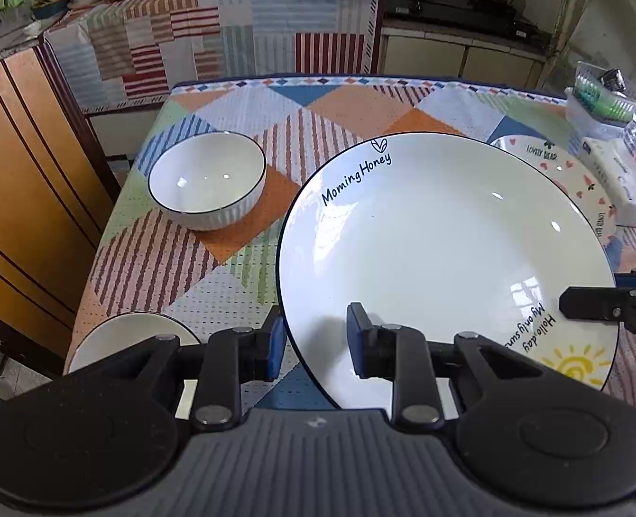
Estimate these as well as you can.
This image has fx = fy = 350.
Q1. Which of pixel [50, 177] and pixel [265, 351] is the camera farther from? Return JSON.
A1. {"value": "pixel [50, 177]"}

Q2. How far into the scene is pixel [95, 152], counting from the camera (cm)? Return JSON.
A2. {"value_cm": 49.9}

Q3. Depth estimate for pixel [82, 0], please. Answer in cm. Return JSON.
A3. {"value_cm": 96.5}

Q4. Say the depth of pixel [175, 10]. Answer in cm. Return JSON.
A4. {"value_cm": 93.1}

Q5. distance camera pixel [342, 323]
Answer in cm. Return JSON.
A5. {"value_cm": 16.1}

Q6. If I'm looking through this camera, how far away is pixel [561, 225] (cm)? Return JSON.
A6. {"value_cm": 18.1}

